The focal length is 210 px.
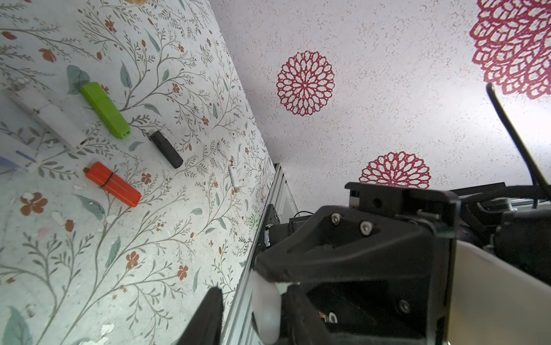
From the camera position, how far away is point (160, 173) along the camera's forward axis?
279 millimetres

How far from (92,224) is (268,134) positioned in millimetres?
613

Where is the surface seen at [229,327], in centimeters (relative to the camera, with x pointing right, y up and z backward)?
(-7.4, -23.4, -32.9)

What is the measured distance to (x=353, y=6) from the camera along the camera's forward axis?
0.572m

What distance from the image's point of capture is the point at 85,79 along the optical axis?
0.708ft

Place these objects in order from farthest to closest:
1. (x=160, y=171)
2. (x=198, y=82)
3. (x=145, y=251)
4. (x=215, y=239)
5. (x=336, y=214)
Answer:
(x=198, y=82) → (x=215, y=239) → (x=160, y=171) → (x=145, y=251) → (x=336, y=214)

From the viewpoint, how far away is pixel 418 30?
1.912 feet

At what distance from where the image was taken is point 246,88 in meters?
0.701

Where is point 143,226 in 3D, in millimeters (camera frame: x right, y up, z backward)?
(-157, -59, -237)

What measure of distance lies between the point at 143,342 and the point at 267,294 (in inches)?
8.51

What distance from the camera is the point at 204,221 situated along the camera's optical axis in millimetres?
336

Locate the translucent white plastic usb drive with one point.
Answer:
[265, 312]

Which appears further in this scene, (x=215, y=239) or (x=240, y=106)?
(x=240, y=106)

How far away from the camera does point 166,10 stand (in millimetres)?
377

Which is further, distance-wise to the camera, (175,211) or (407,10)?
(407,10)

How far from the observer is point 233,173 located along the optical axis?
1.506 feet

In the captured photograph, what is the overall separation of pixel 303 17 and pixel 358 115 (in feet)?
1.020

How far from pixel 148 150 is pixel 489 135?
91.3 cm
